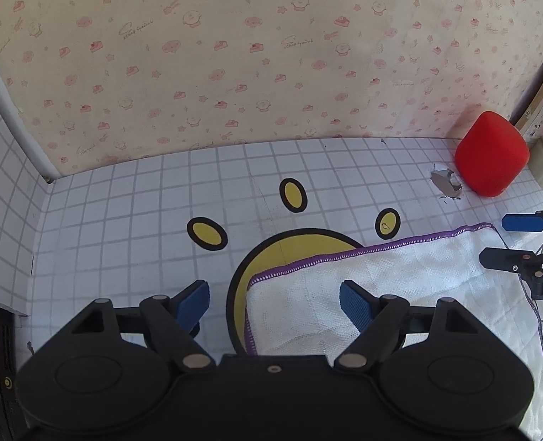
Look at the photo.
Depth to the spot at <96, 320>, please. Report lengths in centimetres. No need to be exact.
8 cm.
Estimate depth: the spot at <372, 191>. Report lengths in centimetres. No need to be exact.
22 cm.
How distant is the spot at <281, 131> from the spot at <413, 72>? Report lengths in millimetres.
138 mm.
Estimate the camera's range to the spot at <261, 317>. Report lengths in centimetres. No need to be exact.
15 cm.
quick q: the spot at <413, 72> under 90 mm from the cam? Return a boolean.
False
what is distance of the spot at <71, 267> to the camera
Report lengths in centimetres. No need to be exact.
16 cm.
